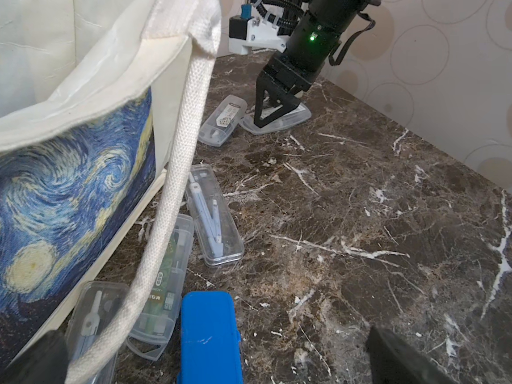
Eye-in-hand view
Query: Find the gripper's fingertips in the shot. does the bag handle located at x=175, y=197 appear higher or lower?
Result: higher
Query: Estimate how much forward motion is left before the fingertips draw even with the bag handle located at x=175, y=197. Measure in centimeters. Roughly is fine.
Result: ~11 cm
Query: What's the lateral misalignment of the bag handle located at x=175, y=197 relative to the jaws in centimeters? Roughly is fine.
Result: 3 cm to the left
